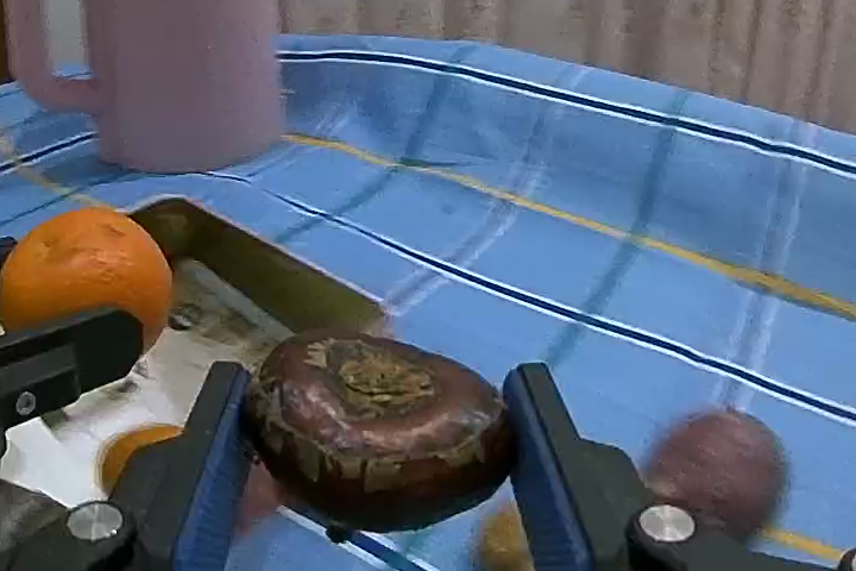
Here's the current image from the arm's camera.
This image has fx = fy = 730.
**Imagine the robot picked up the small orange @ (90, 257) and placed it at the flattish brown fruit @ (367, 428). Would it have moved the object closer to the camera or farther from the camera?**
Closer.

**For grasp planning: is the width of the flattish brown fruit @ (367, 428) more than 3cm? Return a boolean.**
True

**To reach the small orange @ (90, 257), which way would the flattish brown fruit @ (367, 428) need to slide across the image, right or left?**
Left.

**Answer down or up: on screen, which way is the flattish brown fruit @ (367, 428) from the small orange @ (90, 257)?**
Down.

